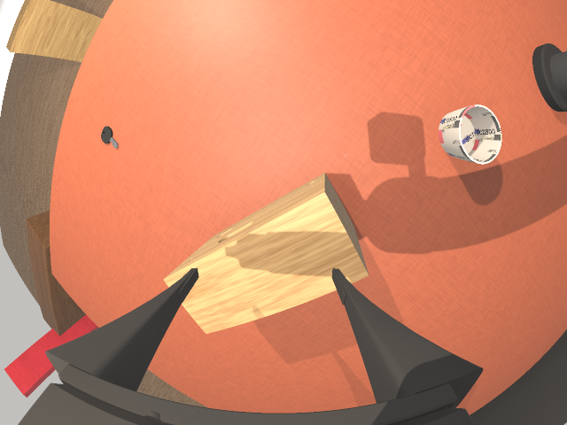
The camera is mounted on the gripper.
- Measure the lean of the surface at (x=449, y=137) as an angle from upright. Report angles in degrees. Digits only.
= 3
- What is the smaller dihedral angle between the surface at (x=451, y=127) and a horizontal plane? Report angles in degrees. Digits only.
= 88
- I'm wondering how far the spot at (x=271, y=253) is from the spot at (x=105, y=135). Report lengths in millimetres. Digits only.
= 285
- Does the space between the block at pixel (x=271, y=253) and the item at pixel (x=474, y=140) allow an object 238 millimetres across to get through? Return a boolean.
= false
